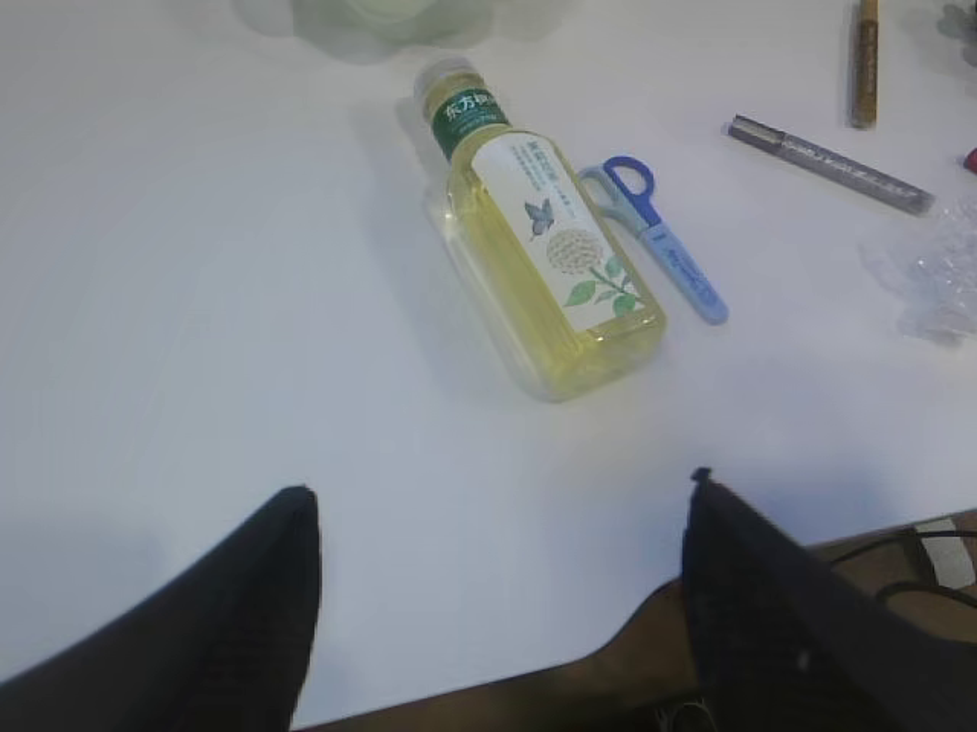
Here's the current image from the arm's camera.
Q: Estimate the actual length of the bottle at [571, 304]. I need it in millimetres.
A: 206 millimetres.
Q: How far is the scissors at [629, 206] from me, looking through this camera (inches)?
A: 17.6 inches.
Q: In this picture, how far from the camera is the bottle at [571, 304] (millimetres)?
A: 348 millimetres.
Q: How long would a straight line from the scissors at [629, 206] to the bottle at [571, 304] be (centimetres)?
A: 12.5 centimetres.
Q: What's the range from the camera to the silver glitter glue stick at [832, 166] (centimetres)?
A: 46.9 centimetres.
